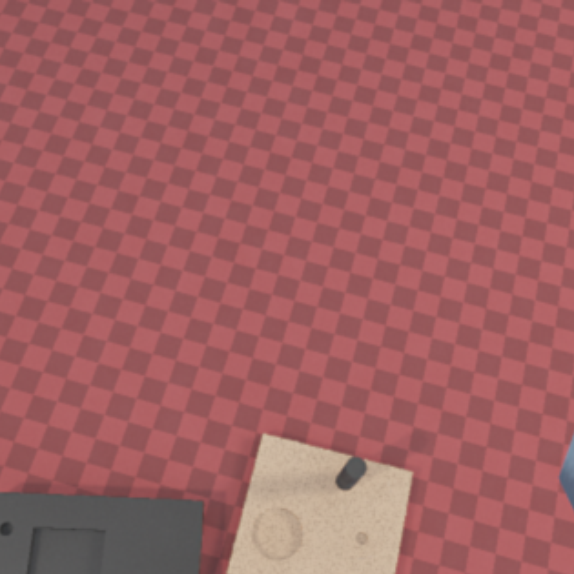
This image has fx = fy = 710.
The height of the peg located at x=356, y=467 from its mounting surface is 0.043 m.
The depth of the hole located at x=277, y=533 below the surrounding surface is 0.004 m.
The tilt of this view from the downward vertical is 26 degrees.
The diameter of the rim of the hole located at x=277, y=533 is 0.031 m.
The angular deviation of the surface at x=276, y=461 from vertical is 90 degrees.
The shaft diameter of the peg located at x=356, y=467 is 0.012 m.
